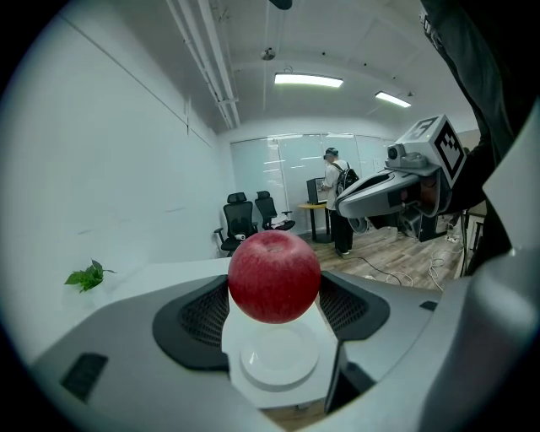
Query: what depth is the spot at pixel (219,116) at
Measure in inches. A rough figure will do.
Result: 96 inches
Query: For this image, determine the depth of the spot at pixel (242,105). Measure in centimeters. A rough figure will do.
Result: 246 centimeters
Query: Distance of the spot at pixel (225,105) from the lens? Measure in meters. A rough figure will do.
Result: 1.76 meters
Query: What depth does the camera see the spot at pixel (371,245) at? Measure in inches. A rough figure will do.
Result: 70 inches
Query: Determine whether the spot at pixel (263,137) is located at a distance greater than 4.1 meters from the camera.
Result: No
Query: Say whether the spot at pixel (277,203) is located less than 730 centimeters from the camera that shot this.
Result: Yes
